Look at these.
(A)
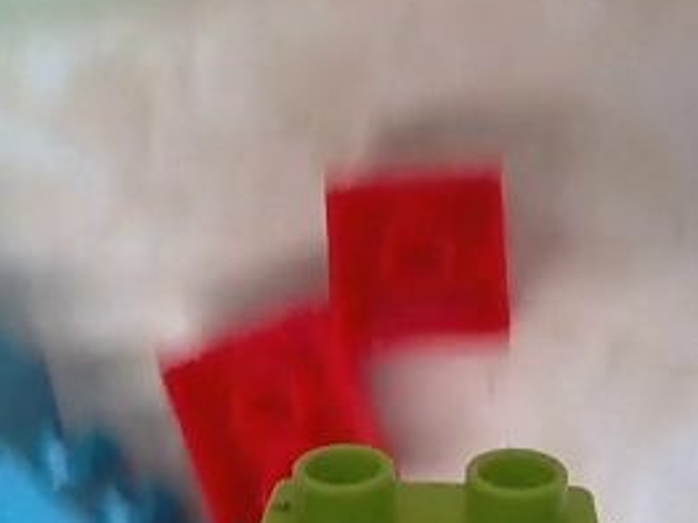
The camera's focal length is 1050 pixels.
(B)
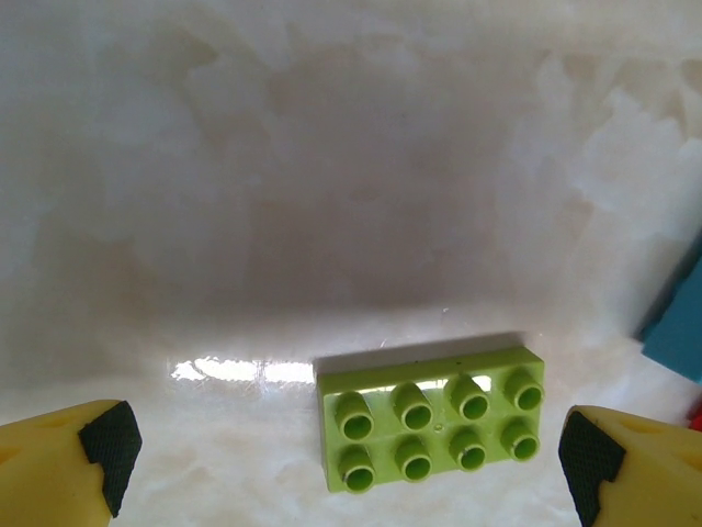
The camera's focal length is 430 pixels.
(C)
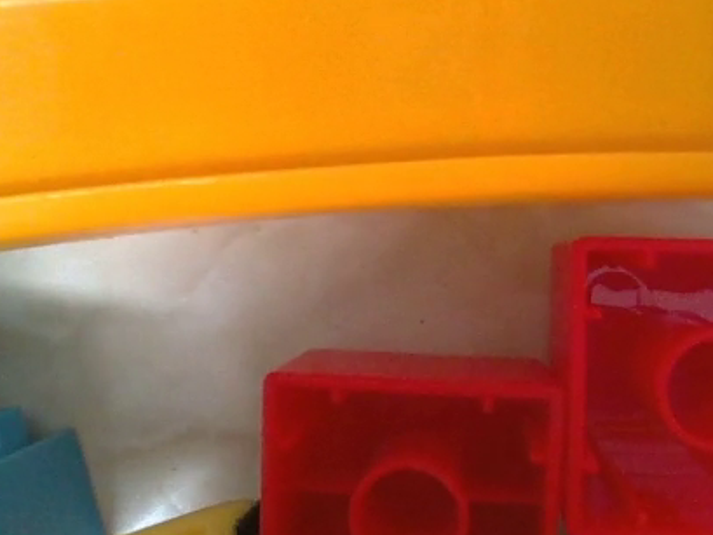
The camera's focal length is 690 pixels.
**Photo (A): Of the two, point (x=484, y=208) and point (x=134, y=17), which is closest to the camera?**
point (x=484, y=208)

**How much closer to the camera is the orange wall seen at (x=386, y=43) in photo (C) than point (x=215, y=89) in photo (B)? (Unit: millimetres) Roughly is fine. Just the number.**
40

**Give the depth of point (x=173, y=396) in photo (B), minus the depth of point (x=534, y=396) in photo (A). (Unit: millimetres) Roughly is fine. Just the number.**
-93

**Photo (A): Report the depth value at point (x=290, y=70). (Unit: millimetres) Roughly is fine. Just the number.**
215

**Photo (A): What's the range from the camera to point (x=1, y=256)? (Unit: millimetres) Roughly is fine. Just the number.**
226

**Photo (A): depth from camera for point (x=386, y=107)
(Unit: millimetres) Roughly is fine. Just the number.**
212

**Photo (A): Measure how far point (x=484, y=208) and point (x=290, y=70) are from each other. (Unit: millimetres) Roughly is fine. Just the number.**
56

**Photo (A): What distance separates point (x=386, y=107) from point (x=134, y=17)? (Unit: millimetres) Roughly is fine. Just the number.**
58

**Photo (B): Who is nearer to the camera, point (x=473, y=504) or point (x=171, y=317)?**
point (x=171, y=317)

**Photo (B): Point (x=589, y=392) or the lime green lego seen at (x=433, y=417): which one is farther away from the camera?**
point (x=589, y=392)

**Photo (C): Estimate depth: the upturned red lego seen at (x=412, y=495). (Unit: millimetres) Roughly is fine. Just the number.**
80

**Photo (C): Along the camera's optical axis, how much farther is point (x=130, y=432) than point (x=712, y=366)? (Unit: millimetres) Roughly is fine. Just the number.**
30

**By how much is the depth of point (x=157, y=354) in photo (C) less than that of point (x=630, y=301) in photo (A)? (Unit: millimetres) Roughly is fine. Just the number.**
100

